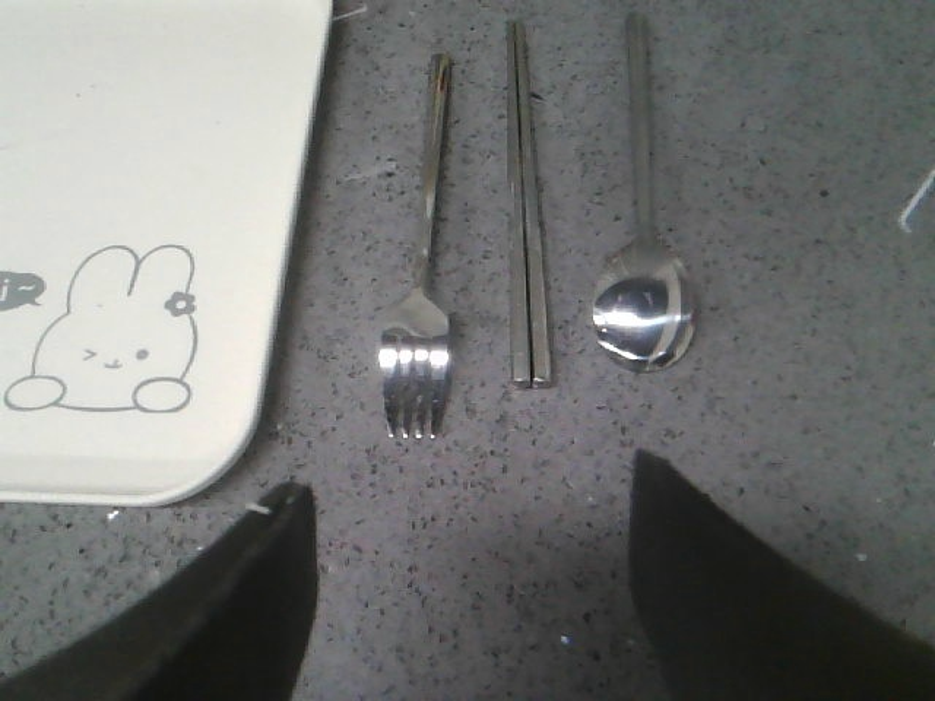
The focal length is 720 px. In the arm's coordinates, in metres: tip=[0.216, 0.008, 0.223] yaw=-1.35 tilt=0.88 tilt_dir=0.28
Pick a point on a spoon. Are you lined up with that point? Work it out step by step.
Spoon: pixel (645, 305)
Spot straight below the gripper: (509, 630)
Gap right in the image: about 0.056 m
Gap up in the image: about 0.111 m
Image right, in the arm's axes = (cos(yaw), sin(yaw)) = (cos(-1.35), sin(-1.35)) = (0.219, -0.976)
Image up, in the arm's axes = (-sin(yaw), cos(yaw)) = (0.976, 0.219)
Move = gap right * image right + gap up * image up = 0.056 * (0.219, -0.976) + 0.111 * (0.976, 0.219) = (0.121, -0.030) m
Target = tip + move = (0.216, 0.008) + (0.121, -0.030) = (0.337, -0.022) m
Length of the move = sqrt(0.121^2 + (-0.030)^2) = 0.125 m
Lined up (within 0.02 m)? 0.125 >= 0.02, so no
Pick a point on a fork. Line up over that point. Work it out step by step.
Fork: pixel (414, 357)
Spot straight below the gripper: (509, 630)
Gap right in the image: about -0.031 m
Gap up in the image: about 0.091 m
Image right, in the arm's axes = (cos(yaw), sin(yaw)) = (cos(-1.35), sin(-1.35)) = (0.219, -0.976)
Image up, in the arm's axes = (-sin(yaw), cos(yaw)) = (0.976, 0.219)
Move = gap right * image right + gap up * image up = -0.031 * (0.219, -0.976) + 0.091 * (0.976, 0.219) = (0.082, 0.050) m
Target = tip + move = (0.216, 0.008) + (0.082, 0.050) = (0.298, 0.058) m
Length of the move = sqrt(0.082^2 + 0.050^2) = 0.096 m
Lined up to begin with (within 0.02 m)? 0.096 >= 0.02, so no
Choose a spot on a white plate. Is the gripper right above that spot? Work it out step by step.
White plate: pixel (157, 116)
Spot straight below the gripper: (509, 630)
Gap right in the image: about -0.148 m
Gap up in the image: about 0.215 m
Image right, in the arm's axes = (cos(yaw), sin(yaw)) = (cos(-1.35), sin(-1.35)) = (0.219, -0.976)
Image up, in the arm's axes = (-sin(yaw), cos(yaw)) = (0.976, 0.219)
Move = gap right * image right + gap up * image up = -0.148 * (0.219, -0.976) + 0.215 * (0.976, 0.219) = (0.177, 0.192) m
Target = tip + move = (0.216, 0.008) + (0.177, 0.192) = (0.393, 0.200) m
Length of the move = sqrt(0.177^2 + 0.192^2) = 0.261 m
Lined up (within 0.02 m)? 0.261 >= 0.02, so no
